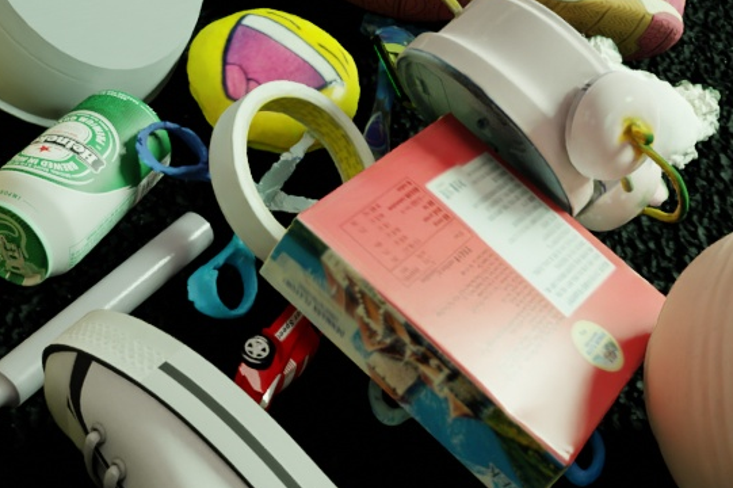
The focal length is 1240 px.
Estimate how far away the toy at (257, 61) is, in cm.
65.8
